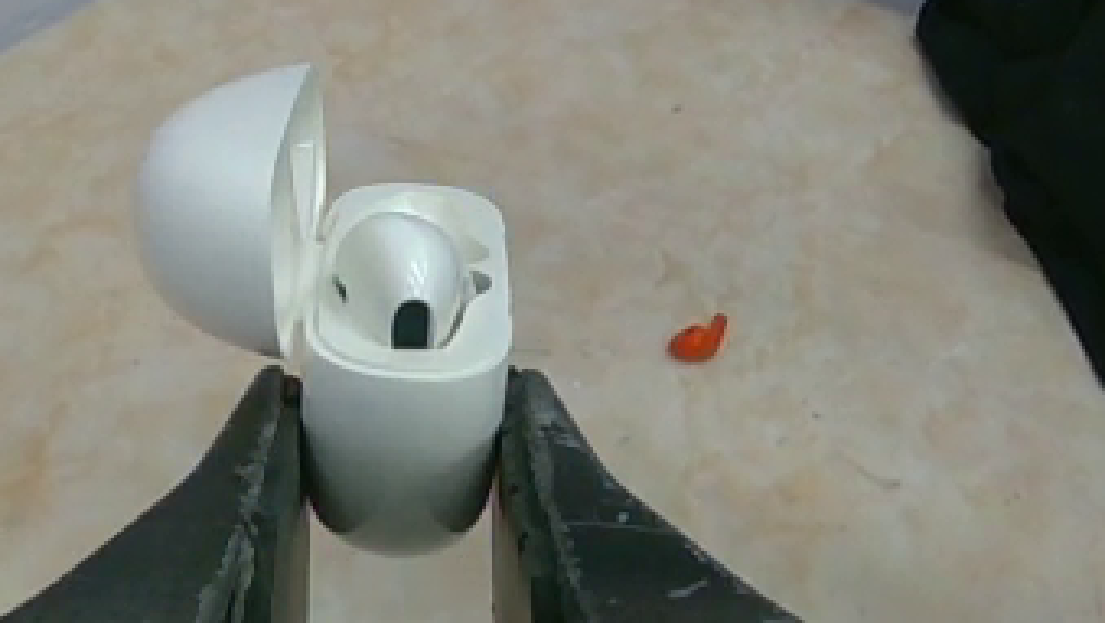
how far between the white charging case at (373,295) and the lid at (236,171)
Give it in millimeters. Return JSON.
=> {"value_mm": 17}
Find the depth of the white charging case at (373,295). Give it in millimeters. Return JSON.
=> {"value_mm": 122}
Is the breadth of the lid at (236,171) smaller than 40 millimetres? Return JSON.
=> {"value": true}
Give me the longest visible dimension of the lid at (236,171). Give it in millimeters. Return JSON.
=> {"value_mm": 26}
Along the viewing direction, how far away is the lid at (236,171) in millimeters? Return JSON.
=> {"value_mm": 120}
